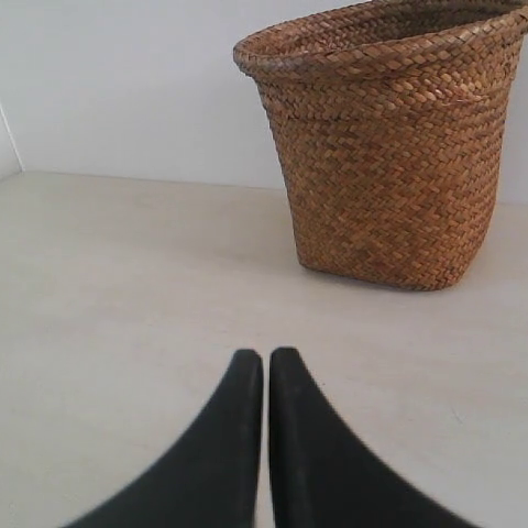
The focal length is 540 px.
Where does the basket at (393, 153) sit, left or right, with respect to the gripper?
Answer: Right.
From the tips of the fingers, how far forward along the approach axis is the basket at (393, 153)?
Answer: 33.2cm.
